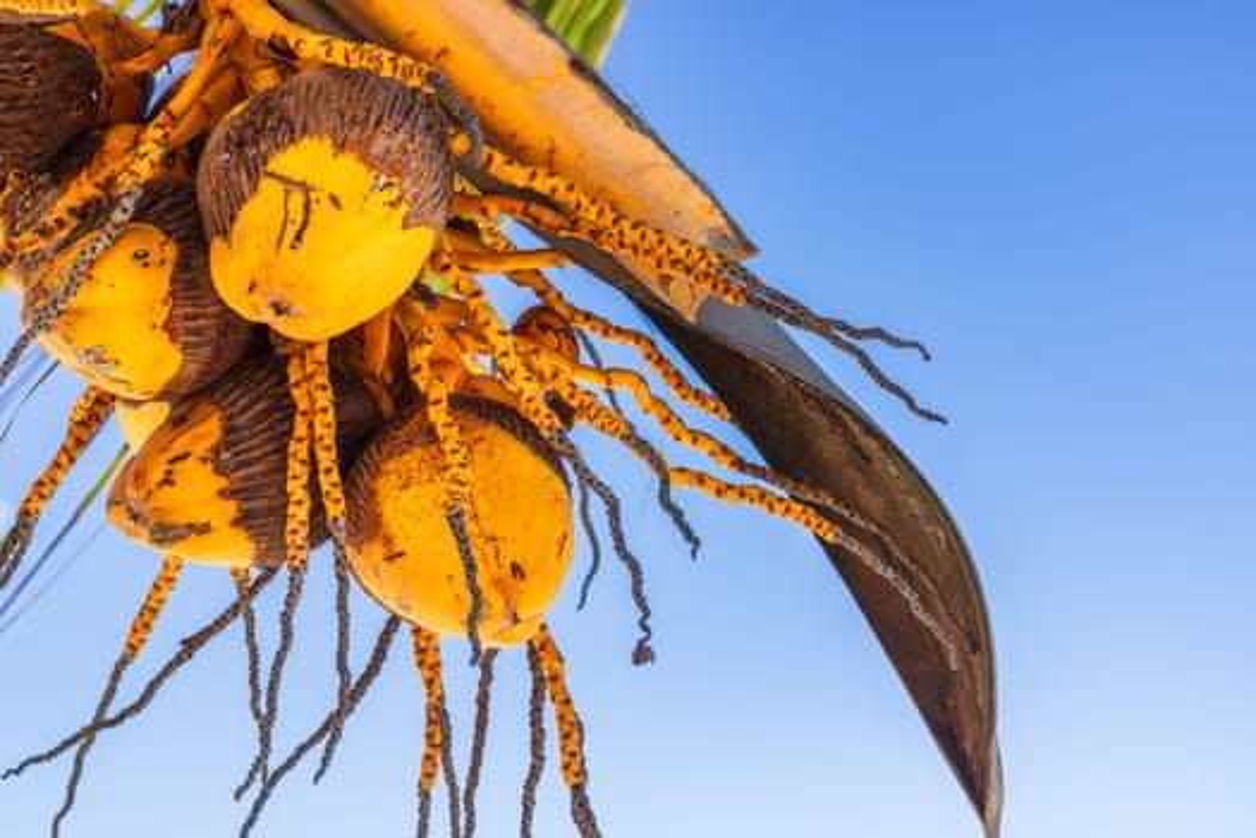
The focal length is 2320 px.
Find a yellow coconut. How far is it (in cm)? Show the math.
Location: (324, 199)
Endpoints: (247, 317), (400, 84)
Apparent size = √((400 - 247)² + (317 - 84)²) = 279 px
Real size ≈ 19.0 cm
Depth = focal length · real size / apparent size = 2320 · 19.0 / 279 = 158.0 cm
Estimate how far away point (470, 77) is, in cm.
163.8
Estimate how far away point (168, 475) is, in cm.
170.5
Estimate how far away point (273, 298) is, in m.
1.587
